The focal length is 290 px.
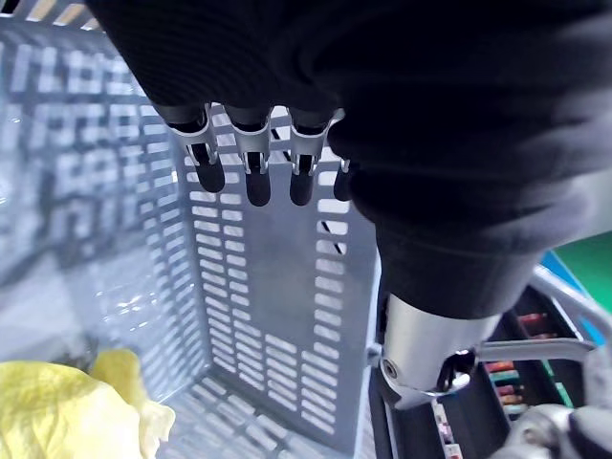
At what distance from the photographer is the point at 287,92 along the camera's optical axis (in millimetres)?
73

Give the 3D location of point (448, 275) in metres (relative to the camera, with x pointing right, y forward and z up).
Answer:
(0.038, 0.083, -0.011)

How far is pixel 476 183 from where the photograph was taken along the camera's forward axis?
66 mm

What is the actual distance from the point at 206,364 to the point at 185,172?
0.755ft

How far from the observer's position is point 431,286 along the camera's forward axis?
0.088 metres

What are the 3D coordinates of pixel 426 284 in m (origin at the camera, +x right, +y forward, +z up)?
(0.034, 0.089, -0.014)

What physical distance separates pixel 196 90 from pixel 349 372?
232 mm

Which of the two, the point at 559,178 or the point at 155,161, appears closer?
the point at 559,178

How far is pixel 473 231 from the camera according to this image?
0.069 m

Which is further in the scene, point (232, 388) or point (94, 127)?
point (232, 388)

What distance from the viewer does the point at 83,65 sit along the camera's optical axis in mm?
192

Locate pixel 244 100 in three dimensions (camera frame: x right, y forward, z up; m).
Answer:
(-0.019, 0.080, 0.038)

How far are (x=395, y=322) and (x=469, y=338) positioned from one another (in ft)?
0.080

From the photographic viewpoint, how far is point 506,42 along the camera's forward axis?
0.154 feet

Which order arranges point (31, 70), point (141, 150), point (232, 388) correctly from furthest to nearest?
point (232, 388)
point (141, 150)
point (31, 70)

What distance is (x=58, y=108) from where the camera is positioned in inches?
7.47

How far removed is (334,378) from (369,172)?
222mm

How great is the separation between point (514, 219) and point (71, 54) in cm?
25.9

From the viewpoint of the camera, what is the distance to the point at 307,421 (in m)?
0.290

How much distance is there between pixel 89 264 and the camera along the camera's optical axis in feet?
0.758

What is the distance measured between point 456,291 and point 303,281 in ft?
0.533

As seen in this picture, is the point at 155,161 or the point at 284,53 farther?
the point at 155,161

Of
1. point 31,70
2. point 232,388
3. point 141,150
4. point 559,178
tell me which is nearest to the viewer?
point 559,178
